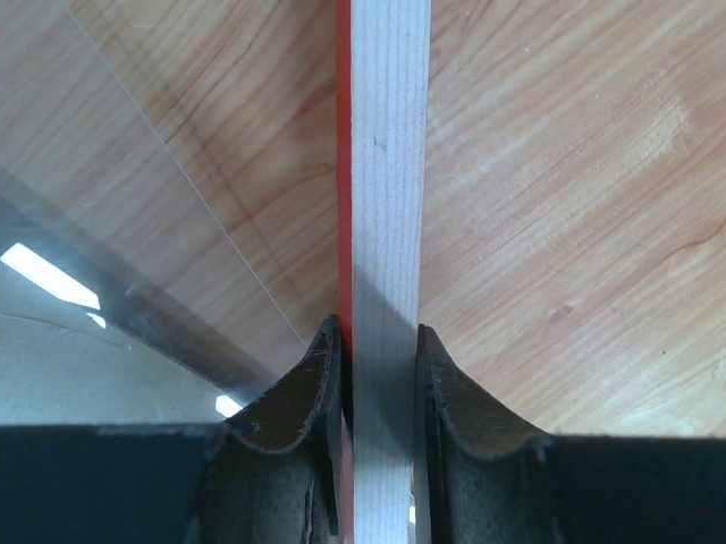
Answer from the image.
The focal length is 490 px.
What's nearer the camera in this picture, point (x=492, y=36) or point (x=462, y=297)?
point (x=492, y=36)
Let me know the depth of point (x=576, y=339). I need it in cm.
17.2 centimetres
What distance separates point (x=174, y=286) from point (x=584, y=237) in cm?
12.7 centimetres
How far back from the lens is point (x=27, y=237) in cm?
12.7 centimetres
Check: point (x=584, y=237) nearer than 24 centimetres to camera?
yes
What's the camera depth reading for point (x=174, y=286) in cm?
13.8 centimetres
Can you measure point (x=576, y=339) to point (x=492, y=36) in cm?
10.6 centimetres
